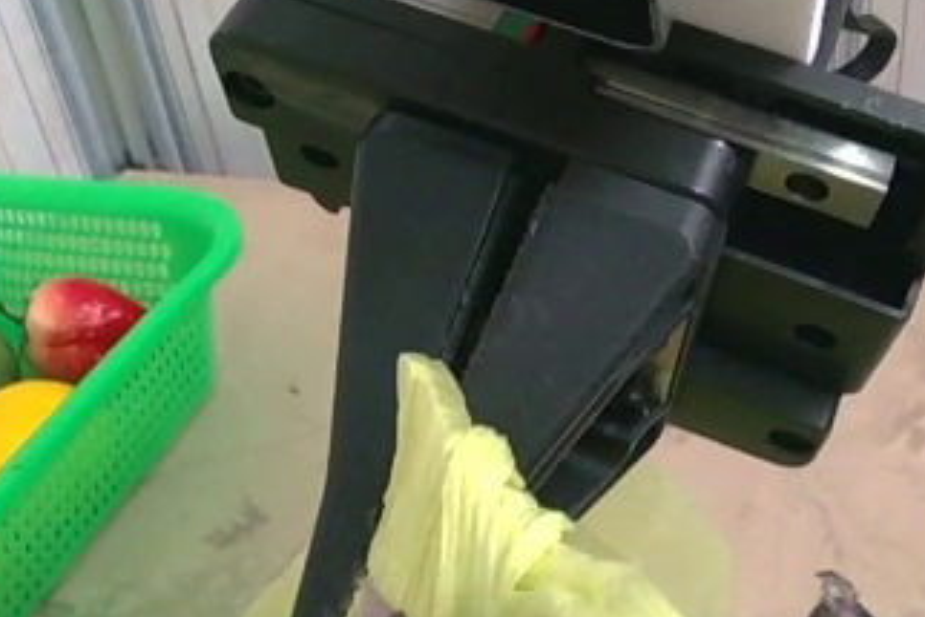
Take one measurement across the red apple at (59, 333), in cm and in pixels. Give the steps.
Actual span ≈ 5.5 cm
Opposite edges: (33, 362), (106, 285)
Span in pixels = √((106 - 33)² + (362 - 285)²) = 106 px
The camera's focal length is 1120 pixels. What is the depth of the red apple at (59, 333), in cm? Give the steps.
Distance = focal length × actual span / span in pixels = 1120 × 5.5 / 106 = 58.1 cm
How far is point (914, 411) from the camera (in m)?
0.572
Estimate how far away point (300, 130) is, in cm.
15.9
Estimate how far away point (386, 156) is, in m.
0.137
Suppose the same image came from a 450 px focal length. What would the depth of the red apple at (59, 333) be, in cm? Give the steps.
Distance = focal length × actual span / span in pixels = 450 × 5.5 / 106 = 23.3 cm
